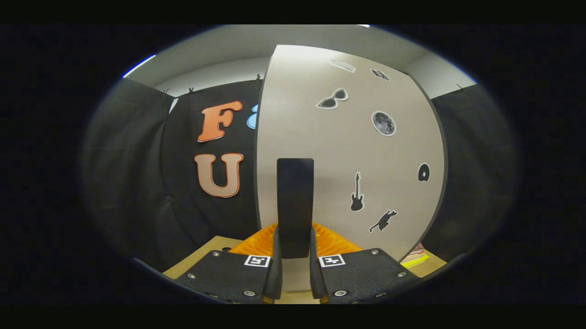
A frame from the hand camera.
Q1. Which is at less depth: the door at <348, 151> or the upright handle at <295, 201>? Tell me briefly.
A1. Pretty sure it's the upright handle.

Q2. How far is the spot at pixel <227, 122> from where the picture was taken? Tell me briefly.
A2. It's 29.5 in away.

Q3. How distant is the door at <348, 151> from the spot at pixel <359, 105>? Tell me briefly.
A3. Around 3.3 in.

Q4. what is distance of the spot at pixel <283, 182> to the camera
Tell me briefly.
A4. The depth is 4.7 in.

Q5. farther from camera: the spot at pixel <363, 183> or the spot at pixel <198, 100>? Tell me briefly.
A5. The spot at pixel <198, 100>, it's more distant.

